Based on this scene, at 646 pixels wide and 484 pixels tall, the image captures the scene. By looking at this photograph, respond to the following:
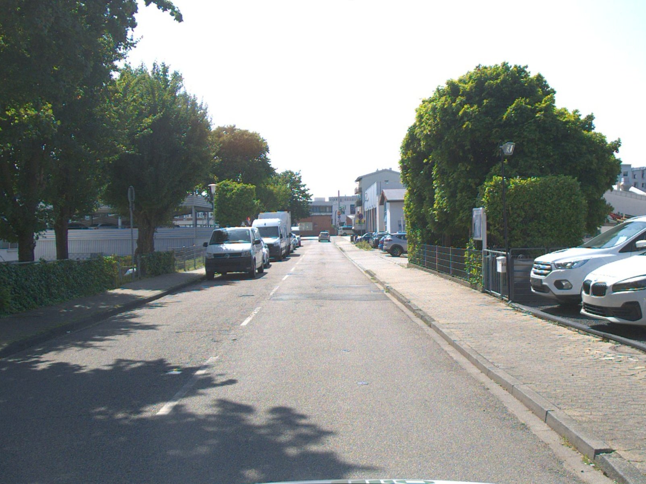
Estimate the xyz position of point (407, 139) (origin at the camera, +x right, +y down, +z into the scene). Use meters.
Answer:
(3.19, -3.66, 24.31)

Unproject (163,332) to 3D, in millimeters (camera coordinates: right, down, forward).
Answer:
(-2782, 1501, 11523)

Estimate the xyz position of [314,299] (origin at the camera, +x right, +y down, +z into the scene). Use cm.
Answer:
(-21, 139, 1639)

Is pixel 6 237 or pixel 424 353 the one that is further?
pixel 6 237

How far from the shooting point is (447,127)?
60.4 ft

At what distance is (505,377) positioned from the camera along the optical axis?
7.07 metres

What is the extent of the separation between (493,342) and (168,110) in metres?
19.2

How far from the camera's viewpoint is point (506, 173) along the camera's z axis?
55.7 feet

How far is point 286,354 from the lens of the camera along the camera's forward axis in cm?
877

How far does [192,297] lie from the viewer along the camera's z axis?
1860 centimetres

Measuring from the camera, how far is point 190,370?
26.4 feet

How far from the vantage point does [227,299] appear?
17193mm

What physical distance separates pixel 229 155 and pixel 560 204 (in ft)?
161

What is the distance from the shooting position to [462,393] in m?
6.62

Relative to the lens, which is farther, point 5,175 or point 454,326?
point 5,175

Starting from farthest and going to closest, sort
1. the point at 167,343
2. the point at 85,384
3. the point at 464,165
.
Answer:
the point at 464,165, the point at 167,343, the point at 85,384

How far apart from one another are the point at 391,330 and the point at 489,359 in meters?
3.12

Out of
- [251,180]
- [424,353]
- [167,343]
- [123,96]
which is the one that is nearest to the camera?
[424,353]

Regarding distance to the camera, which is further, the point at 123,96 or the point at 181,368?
the point at 123,96

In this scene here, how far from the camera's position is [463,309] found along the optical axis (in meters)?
13.3

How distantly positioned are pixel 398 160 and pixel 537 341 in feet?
61.2

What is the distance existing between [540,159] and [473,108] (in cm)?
232

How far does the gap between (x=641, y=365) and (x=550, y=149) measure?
11.4 meters
